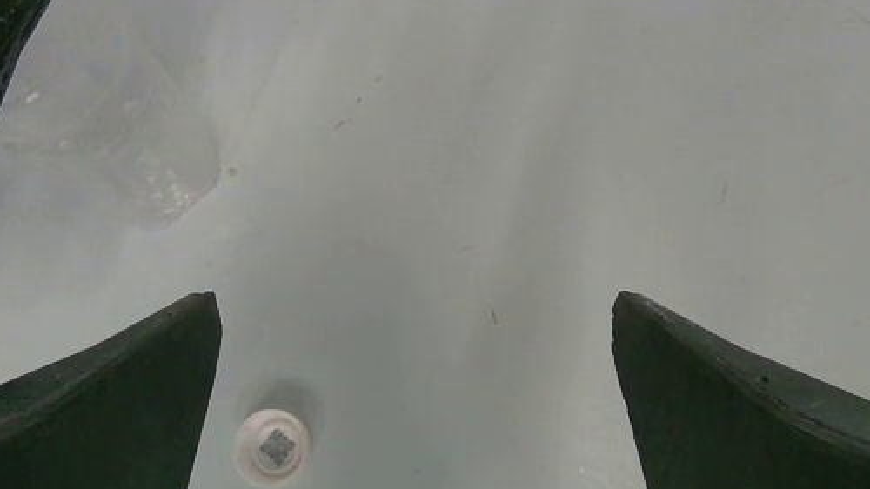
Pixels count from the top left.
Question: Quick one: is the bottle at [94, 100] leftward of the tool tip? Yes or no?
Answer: Yes

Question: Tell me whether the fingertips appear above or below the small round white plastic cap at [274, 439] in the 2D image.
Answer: The fingertips appear above the small round white plastic cap at [274, 439] in the 2D image.

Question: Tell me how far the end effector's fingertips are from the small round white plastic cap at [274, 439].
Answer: The small round white plastic cap at [274, 439] sits 164 mm from the gripper's fingertips.

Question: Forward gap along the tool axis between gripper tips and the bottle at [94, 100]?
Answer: Depth-wise, along the approach, the bottle at [94, 100] lies in front of the fingers by 194 mm.

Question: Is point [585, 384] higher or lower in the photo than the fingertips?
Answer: Point [585, 384] is lower in the photo.

